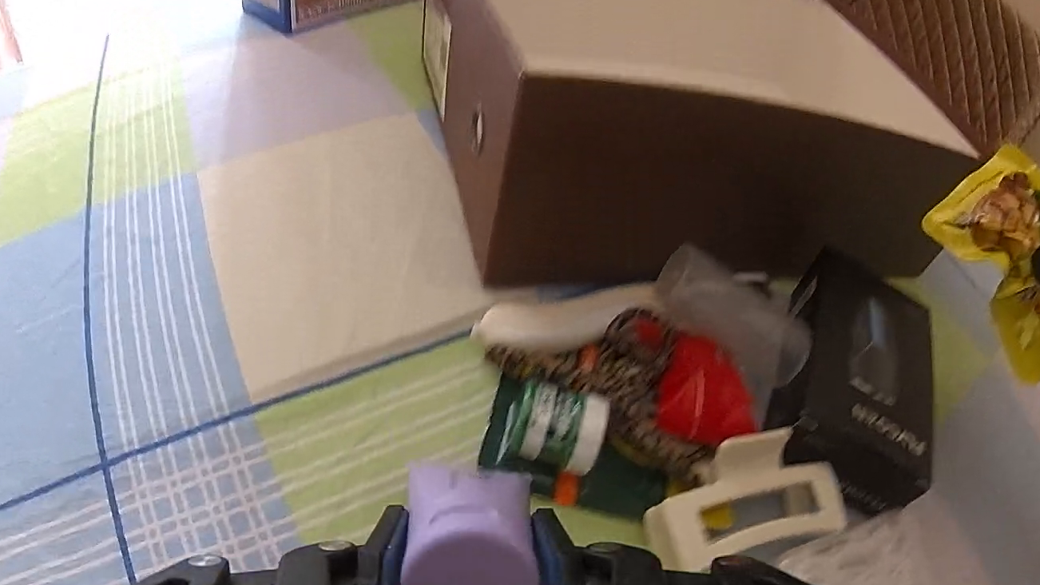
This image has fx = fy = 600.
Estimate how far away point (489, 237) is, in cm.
26.2
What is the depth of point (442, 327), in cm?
27.9
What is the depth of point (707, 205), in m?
0.260
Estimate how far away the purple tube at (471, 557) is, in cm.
11.5
